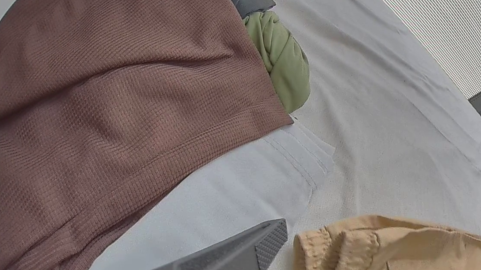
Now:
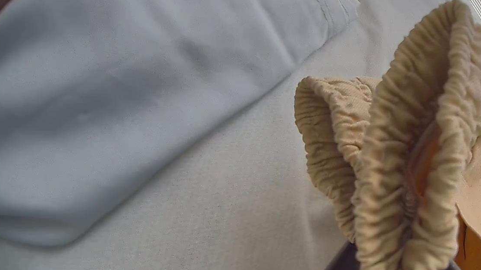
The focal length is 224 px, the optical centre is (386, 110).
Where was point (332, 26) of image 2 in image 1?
[315, 186]
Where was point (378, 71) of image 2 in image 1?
[353, 202]
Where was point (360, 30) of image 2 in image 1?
[337, 170]
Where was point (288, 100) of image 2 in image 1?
[290, 251]
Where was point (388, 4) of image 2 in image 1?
[360, 129]
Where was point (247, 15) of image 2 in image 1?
[258, 214]
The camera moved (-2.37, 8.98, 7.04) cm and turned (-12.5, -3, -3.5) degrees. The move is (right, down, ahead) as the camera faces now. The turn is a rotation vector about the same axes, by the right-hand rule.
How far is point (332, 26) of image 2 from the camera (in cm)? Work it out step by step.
Match in image 1: (315, 186)
Lens distortion: too large to triangulate
Depth by eye ≈ 16.3 cm
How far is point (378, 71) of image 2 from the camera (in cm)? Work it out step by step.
Match in image 1: (353, 202)
Lens distortion: too large to triangulate
Depth by eye ≈ 21.2 cm
